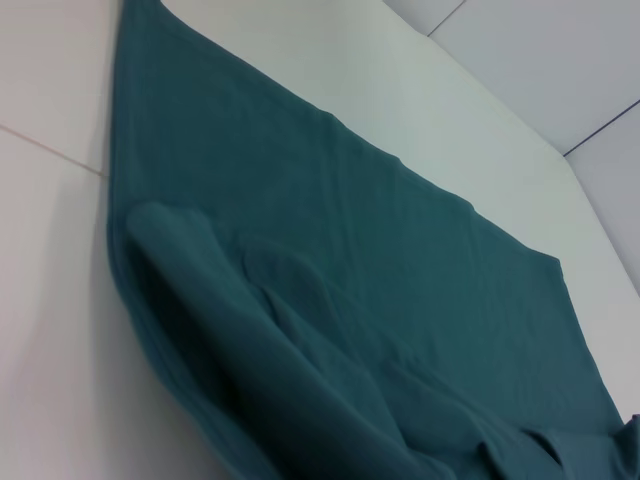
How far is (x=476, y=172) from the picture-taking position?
708 millimetres

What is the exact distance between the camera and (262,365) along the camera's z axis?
0.285 metres

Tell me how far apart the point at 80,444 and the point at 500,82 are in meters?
0.905

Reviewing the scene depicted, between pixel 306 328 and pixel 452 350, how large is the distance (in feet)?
0.473

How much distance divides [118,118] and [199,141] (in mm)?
53

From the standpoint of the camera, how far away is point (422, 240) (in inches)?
19.83

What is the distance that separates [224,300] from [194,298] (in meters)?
0.015

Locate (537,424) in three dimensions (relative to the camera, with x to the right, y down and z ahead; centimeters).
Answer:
(16.8, 13.5, 46.0)

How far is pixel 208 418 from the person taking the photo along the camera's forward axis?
0.259 metres

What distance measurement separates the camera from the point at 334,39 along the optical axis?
0.631 metres

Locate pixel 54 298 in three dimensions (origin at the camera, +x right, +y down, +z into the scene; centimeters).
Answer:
(-10.3, 2.2, 24.6)

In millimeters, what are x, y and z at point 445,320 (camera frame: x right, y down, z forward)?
(98, 57, 453)

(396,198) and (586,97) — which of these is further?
(586,97)

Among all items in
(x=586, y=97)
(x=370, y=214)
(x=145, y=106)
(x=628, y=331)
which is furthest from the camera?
(x=586, y=97)

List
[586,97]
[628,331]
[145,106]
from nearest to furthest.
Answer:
1. [145,106]
2. [628,331]
3. [586,97]

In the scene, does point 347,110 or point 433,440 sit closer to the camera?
point 433,440

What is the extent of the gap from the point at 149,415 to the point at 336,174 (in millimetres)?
266

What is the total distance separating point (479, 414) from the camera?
16.14 inches

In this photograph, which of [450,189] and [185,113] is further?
[450,189]

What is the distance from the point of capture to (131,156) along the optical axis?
1.052 feet

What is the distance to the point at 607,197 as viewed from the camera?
101.8 centimetres

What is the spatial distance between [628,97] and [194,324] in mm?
976

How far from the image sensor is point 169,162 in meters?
0.338
